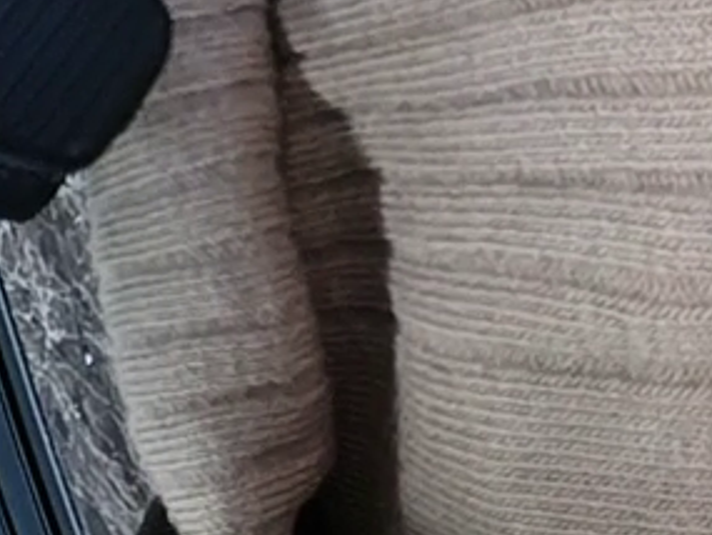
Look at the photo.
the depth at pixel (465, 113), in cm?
7.1cm.
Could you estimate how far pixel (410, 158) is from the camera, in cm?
7.6cm.
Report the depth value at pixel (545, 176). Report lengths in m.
0.065m.
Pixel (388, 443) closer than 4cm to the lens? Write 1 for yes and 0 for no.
0
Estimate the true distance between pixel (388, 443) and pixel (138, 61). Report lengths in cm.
4.3cm.
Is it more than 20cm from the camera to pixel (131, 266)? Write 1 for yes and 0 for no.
0
